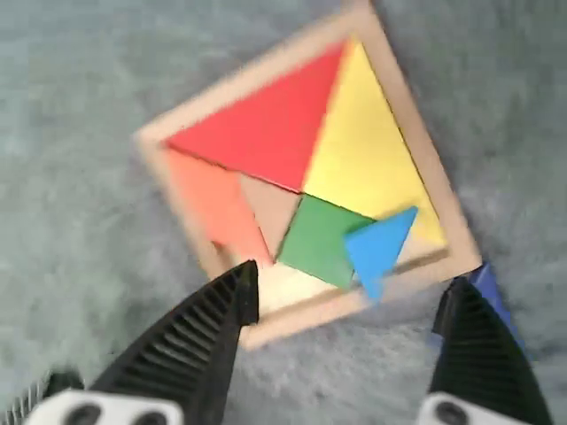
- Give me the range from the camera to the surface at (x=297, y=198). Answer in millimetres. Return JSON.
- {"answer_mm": 187}
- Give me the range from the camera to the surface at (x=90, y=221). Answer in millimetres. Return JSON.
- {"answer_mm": 226}
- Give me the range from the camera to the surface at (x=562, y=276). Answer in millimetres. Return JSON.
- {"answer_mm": 177}
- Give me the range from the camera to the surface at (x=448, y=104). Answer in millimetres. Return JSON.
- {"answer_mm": 172}
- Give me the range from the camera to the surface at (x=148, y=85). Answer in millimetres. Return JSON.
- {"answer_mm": 202}
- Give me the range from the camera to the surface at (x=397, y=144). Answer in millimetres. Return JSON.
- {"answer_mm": 172}
